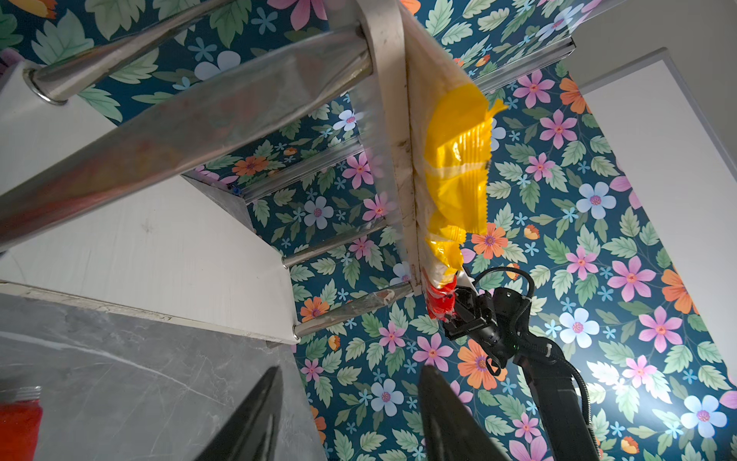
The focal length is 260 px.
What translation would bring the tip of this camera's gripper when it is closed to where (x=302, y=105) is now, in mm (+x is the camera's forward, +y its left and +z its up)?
(48, 28, 117)

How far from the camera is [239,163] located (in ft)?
2.022

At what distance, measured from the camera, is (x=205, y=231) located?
391mm

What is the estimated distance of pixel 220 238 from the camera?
1.373 feet

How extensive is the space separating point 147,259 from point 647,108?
1132mm

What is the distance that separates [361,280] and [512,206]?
1.444 feet

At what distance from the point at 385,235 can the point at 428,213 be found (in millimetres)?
514

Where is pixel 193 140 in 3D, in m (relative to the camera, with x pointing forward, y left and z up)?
(0.144, 0.090, 0.049)

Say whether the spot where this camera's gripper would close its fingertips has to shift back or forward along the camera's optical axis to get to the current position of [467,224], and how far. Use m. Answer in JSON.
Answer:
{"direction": "forward", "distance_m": 0.072}

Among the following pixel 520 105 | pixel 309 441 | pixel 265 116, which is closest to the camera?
pixel 265 116

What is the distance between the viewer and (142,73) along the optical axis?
33.2cm

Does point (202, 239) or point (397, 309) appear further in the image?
point (397, 309)

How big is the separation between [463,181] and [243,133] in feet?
0.408

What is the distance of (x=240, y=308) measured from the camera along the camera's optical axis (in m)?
0.407

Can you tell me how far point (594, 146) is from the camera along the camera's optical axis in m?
0.655

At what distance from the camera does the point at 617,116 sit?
0.691 metres

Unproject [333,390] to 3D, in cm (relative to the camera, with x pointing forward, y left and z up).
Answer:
(70.8, 5.6, -40.5)

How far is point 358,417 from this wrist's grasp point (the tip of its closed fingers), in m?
0.728

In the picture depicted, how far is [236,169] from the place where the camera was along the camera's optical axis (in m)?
0.633

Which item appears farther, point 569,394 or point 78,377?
point 569,394

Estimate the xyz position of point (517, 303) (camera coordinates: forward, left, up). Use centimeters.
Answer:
(49.6, -31.7, -12.6)

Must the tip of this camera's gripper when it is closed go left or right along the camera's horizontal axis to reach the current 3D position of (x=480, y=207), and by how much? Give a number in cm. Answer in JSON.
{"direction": "right", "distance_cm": 7.4}

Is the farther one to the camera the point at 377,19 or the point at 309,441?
the point at 309,441

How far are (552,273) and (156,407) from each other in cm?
81.5

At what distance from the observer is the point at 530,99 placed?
0.685 meters

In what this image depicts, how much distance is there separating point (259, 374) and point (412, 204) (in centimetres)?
44.8

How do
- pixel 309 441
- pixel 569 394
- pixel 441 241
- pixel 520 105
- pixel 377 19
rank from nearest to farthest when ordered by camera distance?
pixel 377 19 < pixel 441 241 < pixel 569 394 < pixel 309 441 < pixel 520 105
